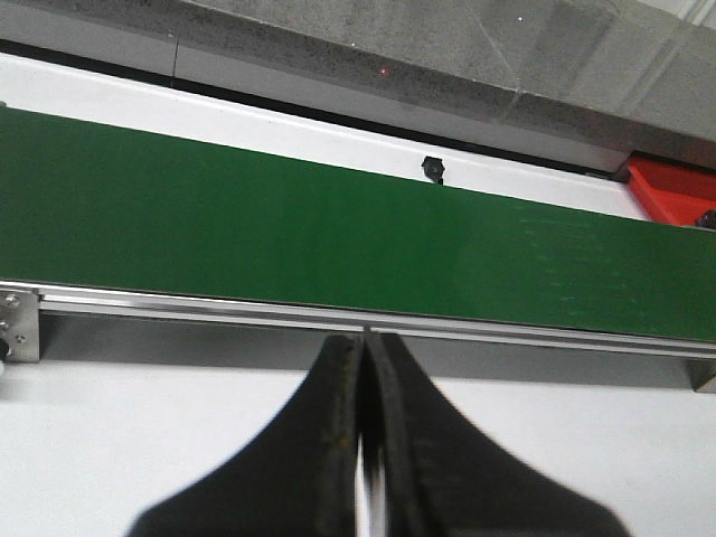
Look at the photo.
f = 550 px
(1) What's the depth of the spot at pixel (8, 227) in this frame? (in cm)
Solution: The camera is 31.2 centimetres from the spot at pixel (8, 227).
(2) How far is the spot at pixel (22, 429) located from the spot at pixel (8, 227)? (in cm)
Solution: They're about 11.3 centimetres apart.
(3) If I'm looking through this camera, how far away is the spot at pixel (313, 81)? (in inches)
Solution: The spot at pixel (313, 81) sits about 23.7 inches away.
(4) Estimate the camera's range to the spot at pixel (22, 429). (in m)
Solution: Depth: 0.307 metres.
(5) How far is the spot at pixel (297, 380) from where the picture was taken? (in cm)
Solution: I'd estimate 38.6 centimetres.
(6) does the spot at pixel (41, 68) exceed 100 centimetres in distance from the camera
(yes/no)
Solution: No
